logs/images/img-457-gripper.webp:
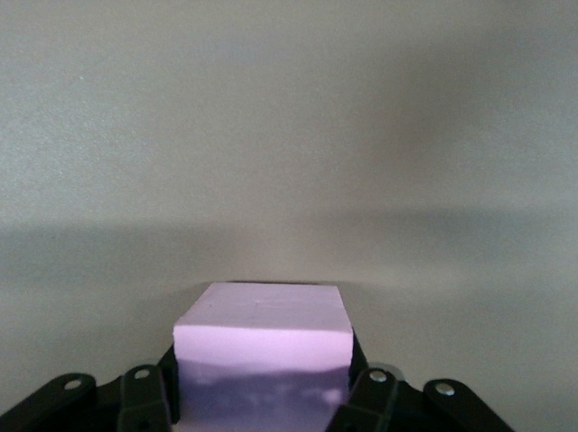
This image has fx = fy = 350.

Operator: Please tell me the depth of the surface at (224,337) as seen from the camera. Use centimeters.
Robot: 12.0
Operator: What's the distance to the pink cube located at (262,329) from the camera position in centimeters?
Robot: 11.9
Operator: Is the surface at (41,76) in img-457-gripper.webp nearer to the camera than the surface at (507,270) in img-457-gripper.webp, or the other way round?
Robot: surface at (41,76) in img-457-gripper.webp
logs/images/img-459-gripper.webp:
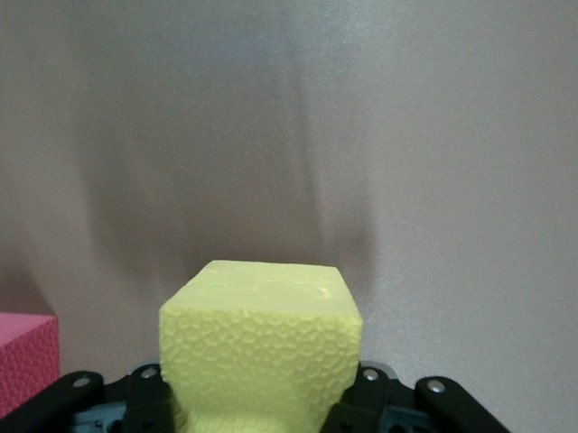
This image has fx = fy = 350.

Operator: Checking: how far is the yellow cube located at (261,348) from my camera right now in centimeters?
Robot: 10.1
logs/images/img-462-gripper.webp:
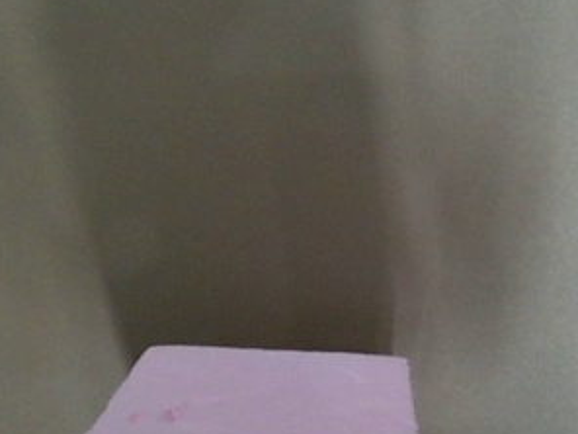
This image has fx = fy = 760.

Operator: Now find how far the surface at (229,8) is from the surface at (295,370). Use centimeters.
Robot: 8.1
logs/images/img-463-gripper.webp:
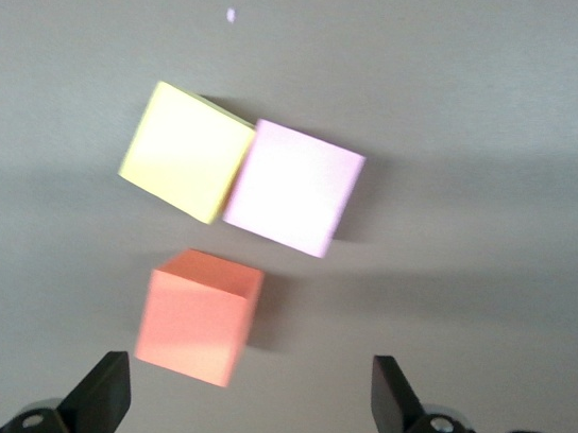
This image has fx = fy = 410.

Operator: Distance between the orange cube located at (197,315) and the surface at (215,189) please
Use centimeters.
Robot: 7.9
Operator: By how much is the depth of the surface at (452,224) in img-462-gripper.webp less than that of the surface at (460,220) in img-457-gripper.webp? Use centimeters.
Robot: 2.8
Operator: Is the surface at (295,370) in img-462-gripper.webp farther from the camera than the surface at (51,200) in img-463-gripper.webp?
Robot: no
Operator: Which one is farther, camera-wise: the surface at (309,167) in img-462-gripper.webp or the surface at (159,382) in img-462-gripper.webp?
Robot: surface at (309,167) in img-462-gripper.webp
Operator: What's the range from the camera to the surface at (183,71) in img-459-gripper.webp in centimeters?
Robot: 17.3
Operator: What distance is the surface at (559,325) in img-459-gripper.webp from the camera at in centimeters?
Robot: 17.5
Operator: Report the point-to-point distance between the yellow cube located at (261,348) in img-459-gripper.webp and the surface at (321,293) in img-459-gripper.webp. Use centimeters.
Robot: 3.0
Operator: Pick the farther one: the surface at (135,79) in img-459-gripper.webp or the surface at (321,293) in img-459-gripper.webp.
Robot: surface at (135,79) in img-459-gripper.webp
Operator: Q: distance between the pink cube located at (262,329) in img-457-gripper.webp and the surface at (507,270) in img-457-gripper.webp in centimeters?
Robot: 16.1
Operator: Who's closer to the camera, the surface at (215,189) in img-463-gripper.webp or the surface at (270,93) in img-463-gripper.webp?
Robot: surface at (215,189) in img-463-gripper.webp
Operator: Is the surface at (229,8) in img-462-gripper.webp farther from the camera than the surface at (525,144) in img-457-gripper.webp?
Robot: no
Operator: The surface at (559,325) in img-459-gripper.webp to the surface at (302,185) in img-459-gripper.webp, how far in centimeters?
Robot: 14.8
